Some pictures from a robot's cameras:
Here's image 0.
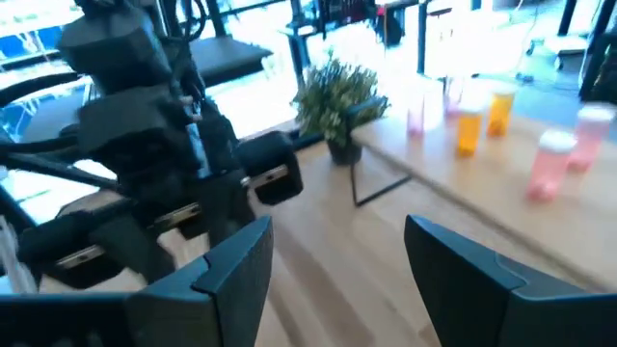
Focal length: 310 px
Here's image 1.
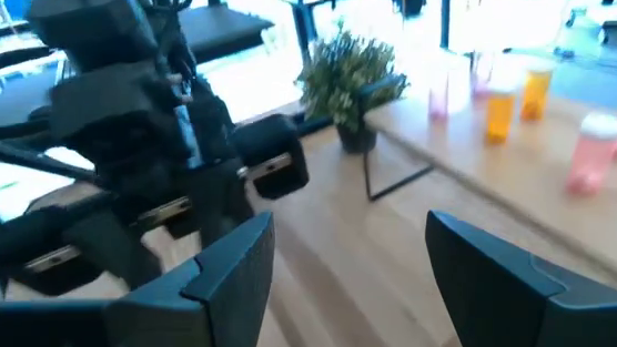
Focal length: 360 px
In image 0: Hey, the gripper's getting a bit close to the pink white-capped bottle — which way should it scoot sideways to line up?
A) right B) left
A)
